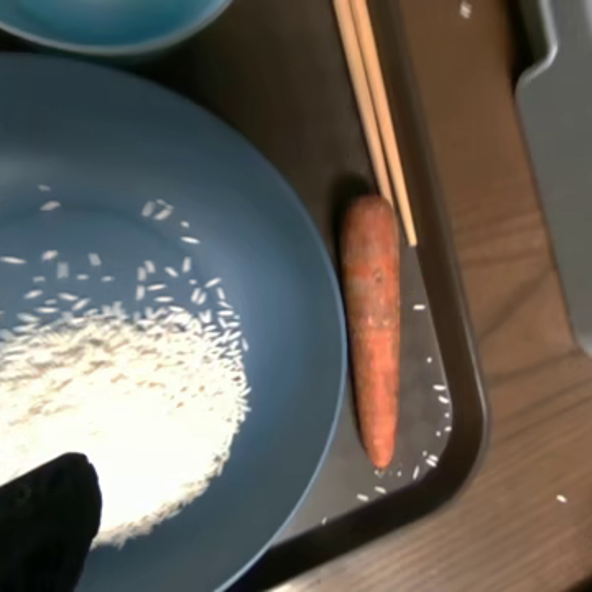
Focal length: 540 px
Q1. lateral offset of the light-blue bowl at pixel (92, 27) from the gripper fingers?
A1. Something like 9.5 cm left.

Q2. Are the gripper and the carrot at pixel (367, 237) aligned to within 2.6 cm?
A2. yep

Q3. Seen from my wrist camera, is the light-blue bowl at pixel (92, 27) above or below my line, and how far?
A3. You need 7.6 cm up.

